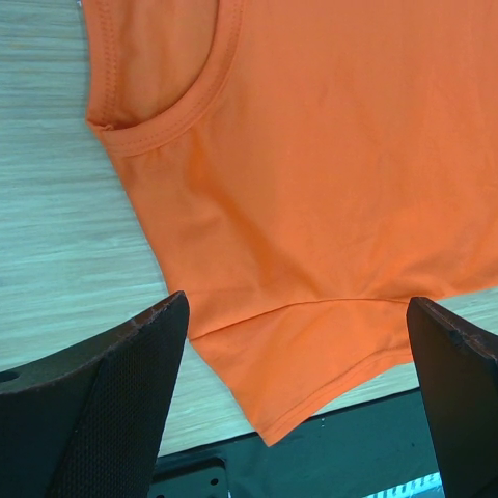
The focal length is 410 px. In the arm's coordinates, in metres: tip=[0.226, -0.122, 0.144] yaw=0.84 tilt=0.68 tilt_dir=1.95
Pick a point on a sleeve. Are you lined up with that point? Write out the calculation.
Sleeve: pixel (288, 363)
Spot straight below the gripper: (234, 227)
Gap right in the picture ≈ 0.037 m
Gap up in the picture ≈ -0.112 m
Picture right, in the arm's axes = (cos(yaw), sin(yaw)) = (cos(0.84), sin(0.84)) = (0.667, 0.745)
Picture up, in the arm's axes = (-sin(yaw), cos(yaw)) = (-0.745, 0.667)
Move = gap right × picture right + gap up × picture up = 0.037 × (0.667, 0.745) + (-0.112) × (-0.745, 0.667) = (0.108, -0.047) m
Goal = tip + move = (0.226, -0.122) + (0.108, -0.047) = (0.334, -0.169) m
Length of the move = √(0.108² + (-0.047)²) = 0.118 m
Lined up (within 0.02 m)? 0.118 ≥ 0.02, so no
